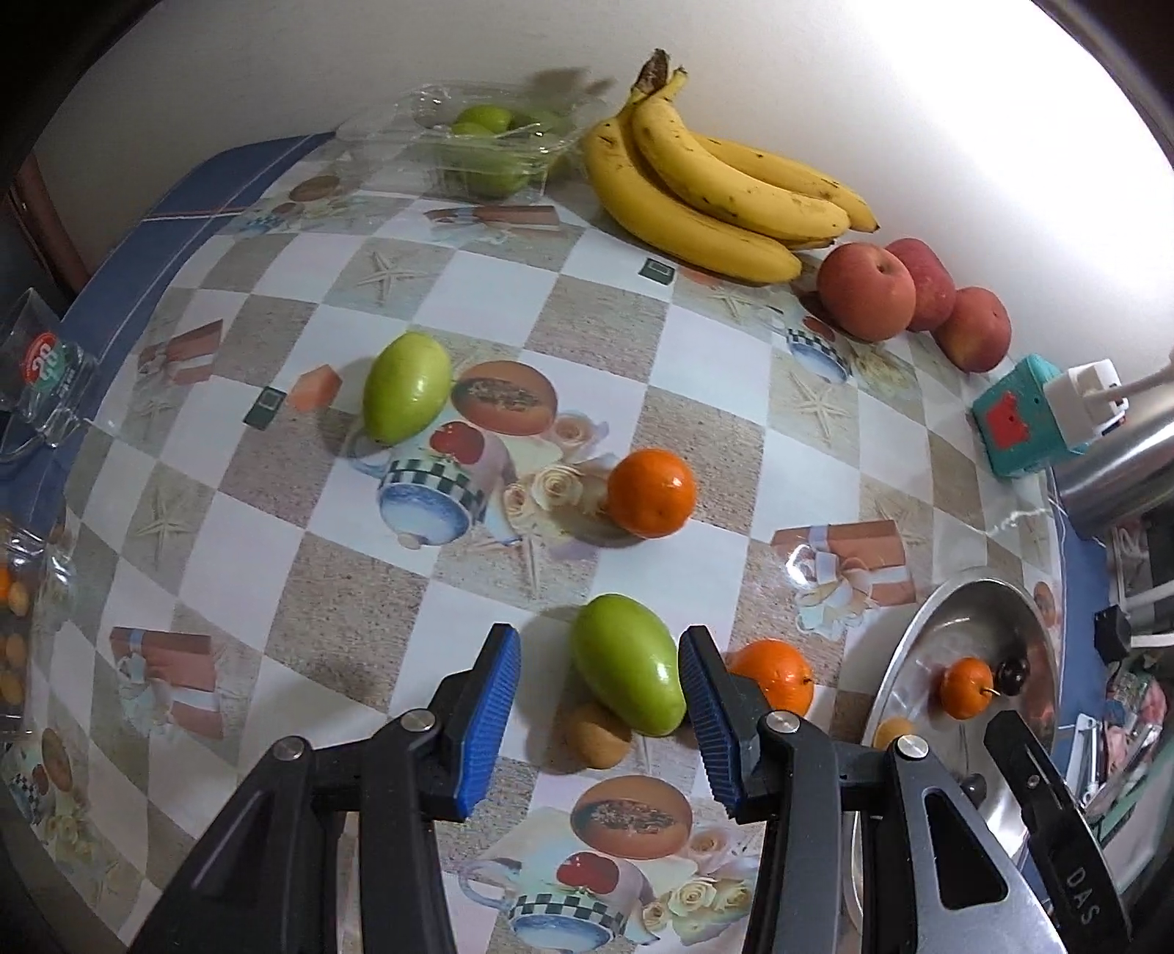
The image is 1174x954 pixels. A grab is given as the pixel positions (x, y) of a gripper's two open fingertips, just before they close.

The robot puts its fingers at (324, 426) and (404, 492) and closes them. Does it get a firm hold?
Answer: No

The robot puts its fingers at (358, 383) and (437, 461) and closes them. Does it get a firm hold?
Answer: Yes

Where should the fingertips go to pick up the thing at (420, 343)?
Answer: [[340, 455], [473, 350]]

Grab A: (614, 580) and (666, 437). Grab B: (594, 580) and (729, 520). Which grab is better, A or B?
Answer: A

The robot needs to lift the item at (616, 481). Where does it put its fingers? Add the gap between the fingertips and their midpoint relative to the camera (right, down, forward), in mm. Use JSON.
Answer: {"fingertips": [[589, 464], [696, 545]], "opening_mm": 59, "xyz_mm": [21, -5, 195]}

